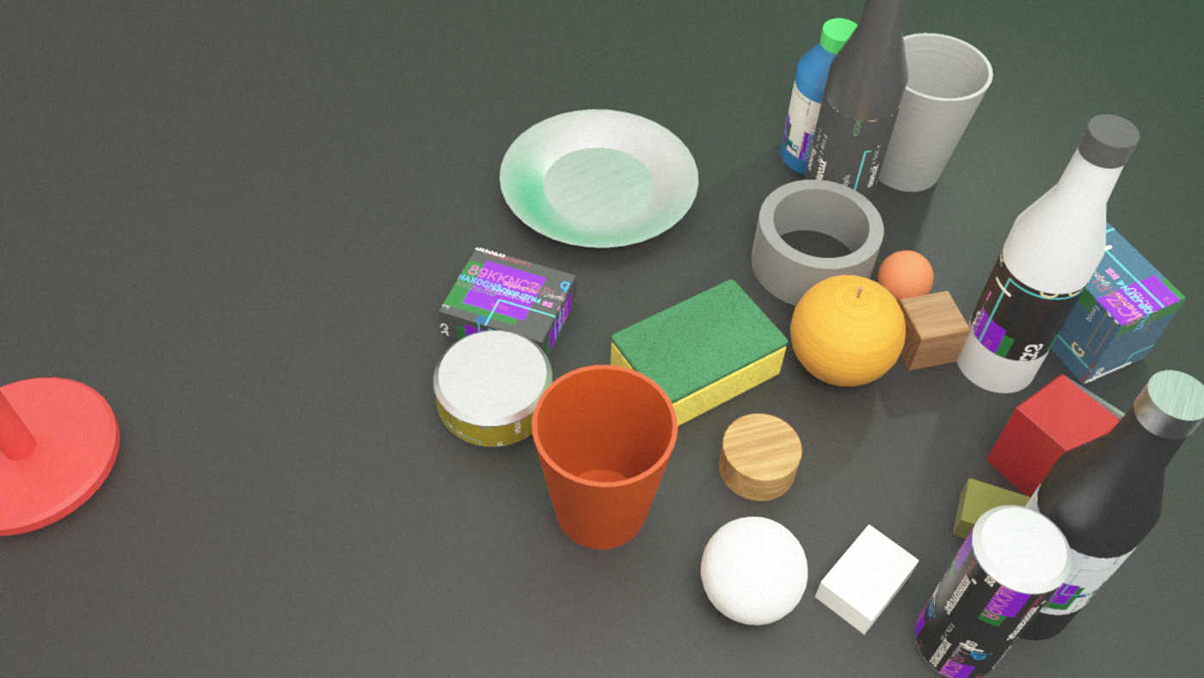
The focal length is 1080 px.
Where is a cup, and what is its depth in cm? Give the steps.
Position in the image: (604, 446)
Opposite edges: (587, 367), (636, 533)
Span in pixels = √((636 - 587)² + (533 - 367)²) = 173 px
Actual span ≈ 11.6 cm
Distance = focal length × actual span / span in pixels = 1080 × 11.6 / 173 = 72.4 cm
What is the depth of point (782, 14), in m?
1.101
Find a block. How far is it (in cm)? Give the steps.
Position in the image: (1047, 432)
Opposite edges: (1000, 472), (1090, 397)
Span in pixels = √((1090 - 1000)² + (472 - 397)²) = 117 px
Actual span ≈ 8.1 cm
Distance = focal length × actual span / span in pixels = 1080 × 8.1 / 117 = 74.8 cm
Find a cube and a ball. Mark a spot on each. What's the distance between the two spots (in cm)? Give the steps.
Cube: at (932, 330), depth ≈ 79.7 cm
Ball: at (754, 570), depth ≈ 65.0 cm
Offset in the image plane ≈ 21.1 cm
Depth offset = 79.7 - 65.0 = 14.7 cm
Distance = √(offset in the image plane² + depth offset²) = √(21.1² + 14.7²) = 25.7 cm
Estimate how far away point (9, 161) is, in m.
0.944
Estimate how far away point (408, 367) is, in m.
0.815
